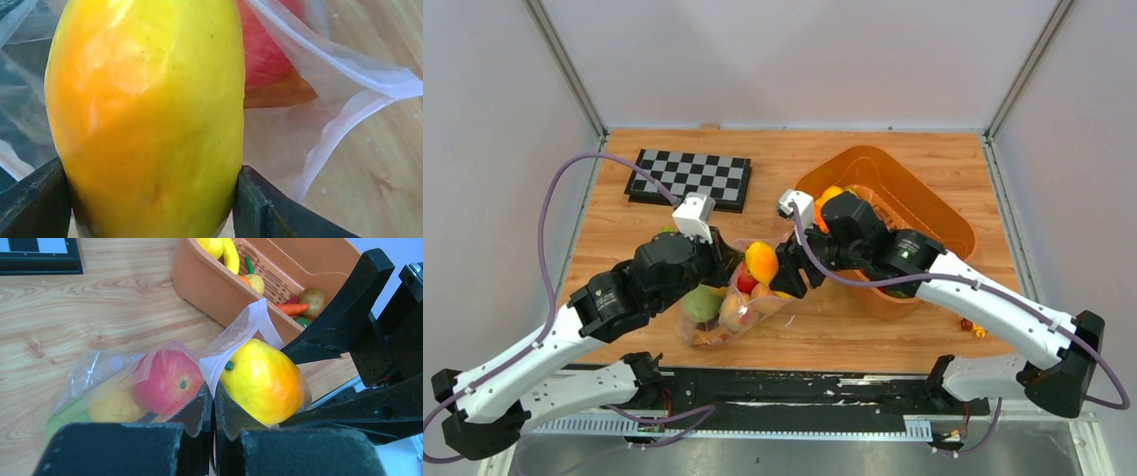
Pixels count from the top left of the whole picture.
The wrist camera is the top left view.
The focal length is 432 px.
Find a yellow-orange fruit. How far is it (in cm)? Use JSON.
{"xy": [149, 81], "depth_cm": 10.4}
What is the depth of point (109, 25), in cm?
10.5
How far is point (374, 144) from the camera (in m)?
0.345
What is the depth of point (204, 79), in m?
0.108
